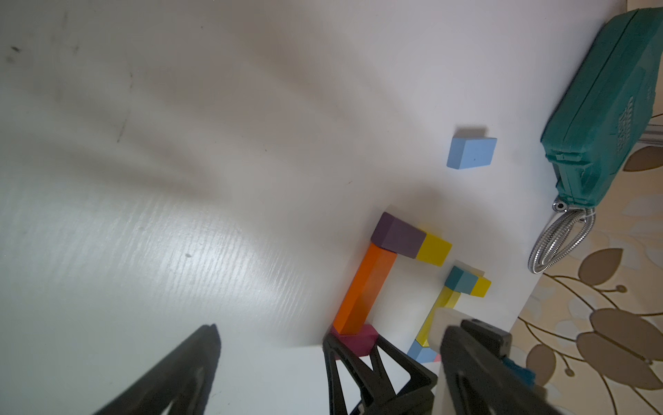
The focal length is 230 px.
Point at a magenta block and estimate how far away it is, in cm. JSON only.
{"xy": [360, 342], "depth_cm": 24.1}
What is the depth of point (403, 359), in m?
0.23
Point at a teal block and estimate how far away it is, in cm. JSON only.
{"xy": [461, 280], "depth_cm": 32.5}
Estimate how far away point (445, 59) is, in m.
0.20
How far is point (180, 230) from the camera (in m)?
0.14
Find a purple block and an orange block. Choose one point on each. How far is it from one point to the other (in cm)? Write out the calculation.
Purple block: pixel (397, 237), depth ~ 22.0 cm
Orange block: pixel (374, 270), depth ~ 22.0 cm
Difference in the image plane ~ 3.7 cm
Depth difference = 22.0 - 22.0 = 0.0 cm
Total distance = sqrt(difference in the image plane**2 + depth difference**2) = sqrt(3.7**2 + 0.0**2) = 3.7 cm
